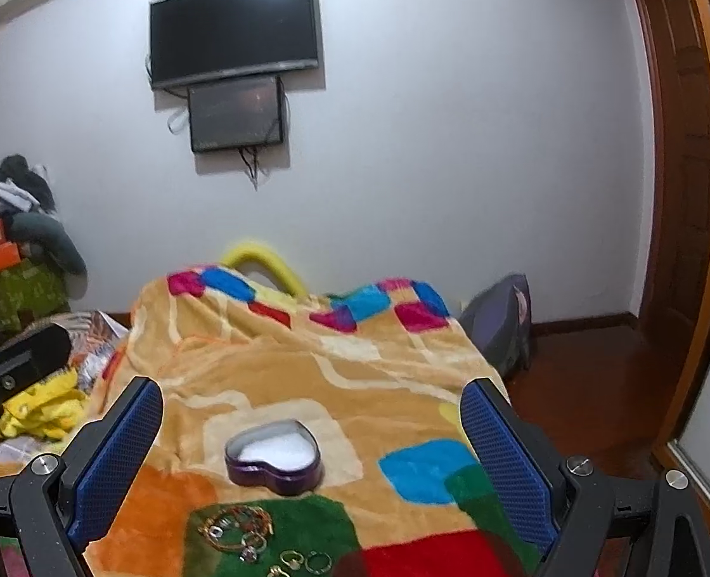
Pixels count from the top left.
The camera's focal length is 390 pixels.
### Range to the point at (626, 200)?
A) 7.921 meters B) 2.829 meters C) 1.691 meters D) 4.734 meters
C)

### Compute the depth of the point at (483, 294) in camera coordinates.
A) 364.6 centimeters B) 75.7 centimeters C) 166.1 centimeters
C)

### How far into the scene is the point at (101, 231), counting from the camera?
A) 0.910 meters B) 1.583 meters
B)

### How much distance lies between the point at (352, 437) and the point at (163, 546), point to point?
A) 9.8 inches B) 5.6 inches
A)

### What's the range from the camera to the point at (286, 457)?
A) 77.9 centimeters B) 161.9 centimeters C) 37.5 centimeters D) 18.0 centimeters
C)

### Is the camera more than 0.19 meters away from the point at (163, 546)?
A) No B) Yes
B)

